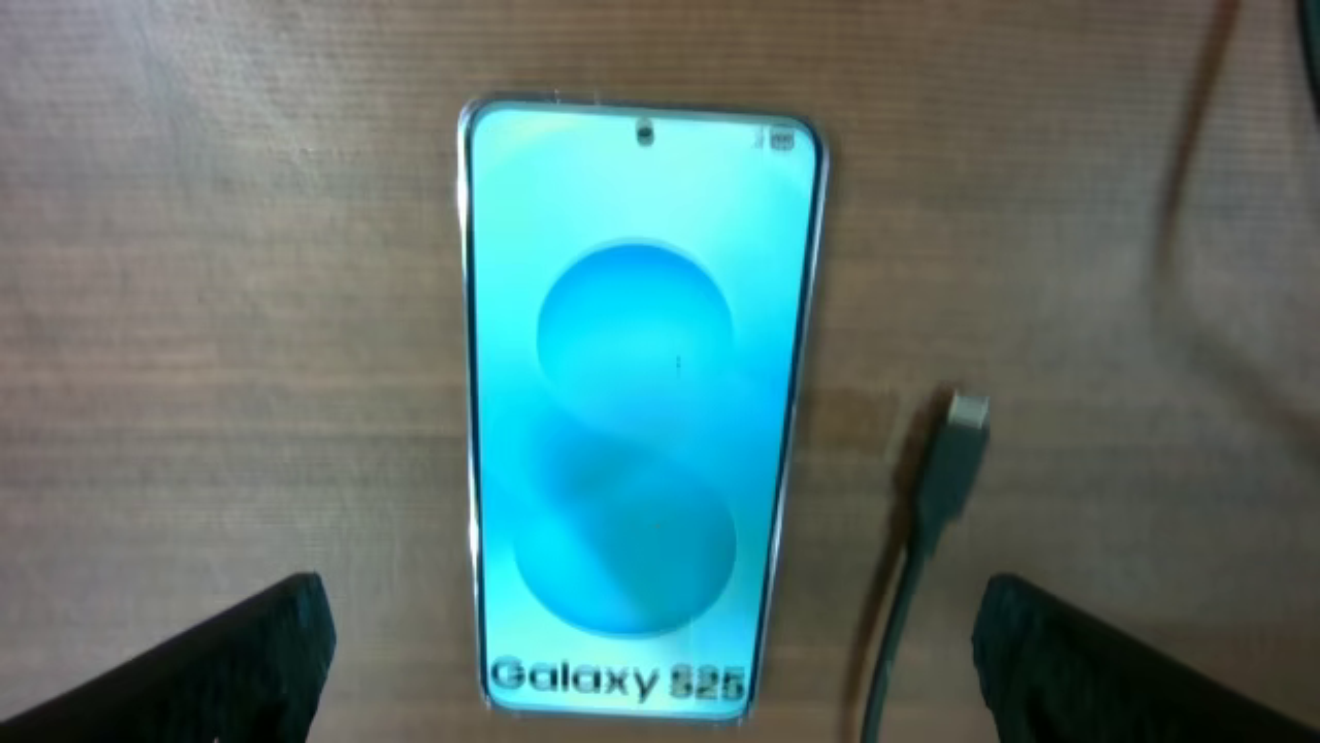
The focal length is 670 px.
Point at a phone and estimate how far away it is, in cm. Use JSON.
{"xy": [640, 207], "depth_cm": 13.1}
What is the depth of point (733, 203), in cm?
13.1
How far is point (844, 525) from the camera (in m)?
0.164
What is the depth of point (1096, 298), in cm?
14.8
